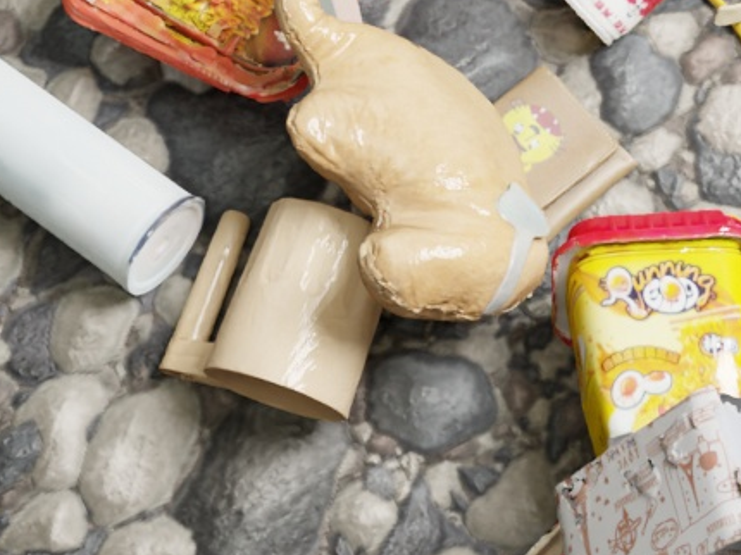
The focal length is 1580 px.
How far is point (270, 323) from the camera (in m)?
0.85
